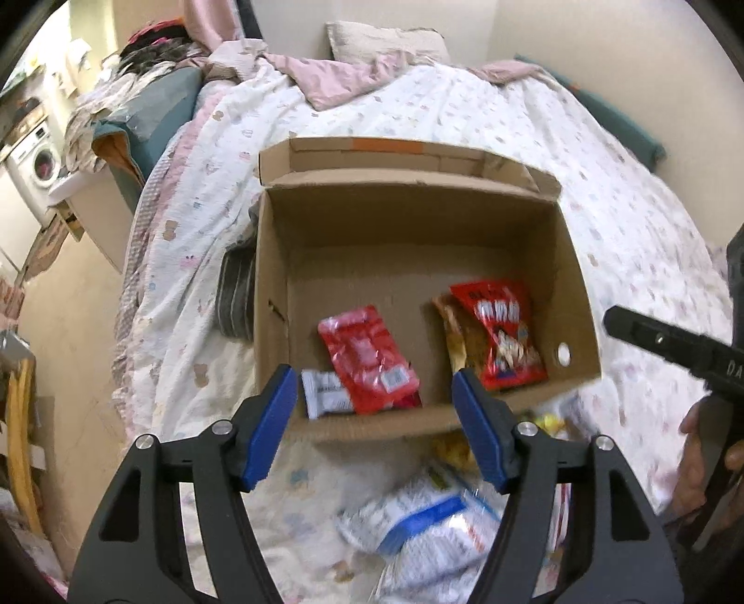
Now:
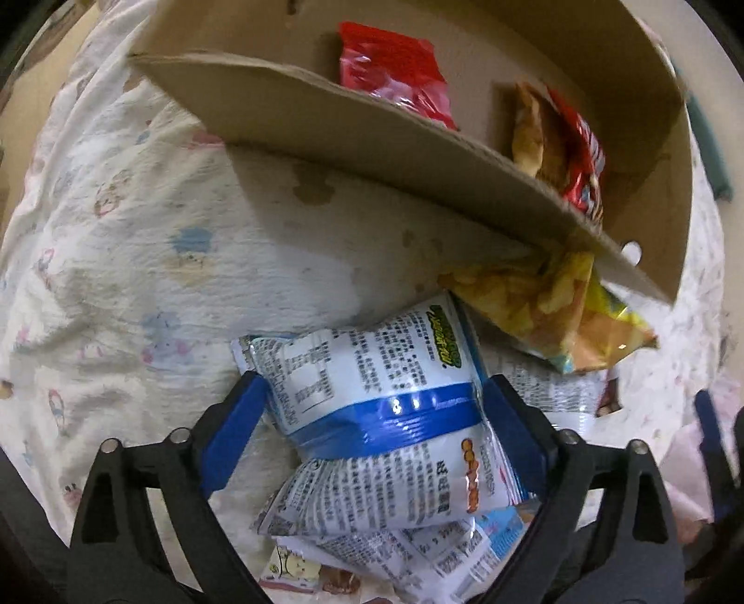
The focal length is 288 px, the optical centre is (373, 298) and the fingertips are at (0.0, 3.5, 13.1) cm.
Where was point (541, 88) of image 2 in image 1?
[451, 293]
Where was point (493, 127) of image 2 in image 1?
[432, 337]
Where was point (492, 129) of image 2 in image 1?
[432, 340]
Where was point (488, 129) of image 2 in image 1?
[430, 342]
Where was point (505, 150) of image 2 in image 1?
[445, 352]
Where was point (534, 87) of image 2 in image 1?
[446, 295]
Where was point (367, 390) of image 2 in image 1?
[405, 513]
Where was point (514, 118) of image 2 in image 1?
[443, 326]
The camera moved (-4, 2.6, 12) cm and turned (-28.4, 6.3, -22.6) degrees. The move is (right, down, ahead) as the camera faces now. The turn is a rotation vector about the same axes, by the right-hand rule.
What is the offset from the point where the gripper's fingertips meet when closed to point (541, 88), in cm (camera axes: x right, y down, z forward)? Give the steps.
Same point in image 1: (451, 293)
Lens distortion: too large to triangulate
Depth by eye ≈ 14.0 cm
Right of the camera ≈ 12.3 cm
Down from the camera ≈ -15.3 cm
From the fingertips = (right, down, depth) - fingertips = (12.3, -15.3, 14.0) - (0.0, 3.5, 13.1) = (12.3, -18.8, 0.9) cm
Would the fingertips close on that exact spot? no
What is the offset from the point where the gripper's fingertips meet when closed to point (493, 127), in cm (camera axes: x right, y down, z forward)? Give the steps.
Same point in image 1: (432, 337)
Lens distortion: too large to triangulate
Depth by eye ≈ 13.6 cm
Right of the camera ≈ 7.0 cm
Down from the camera ≈ -10.1 cm
From the fingertips = (right, down, depth) - fingertips = (7.0, -10.1, 13.6) - (0.0, 3.5, 13.1) = (7.0, -13.6, 0.5) cm
Would the fingertips close on that exact spot? no
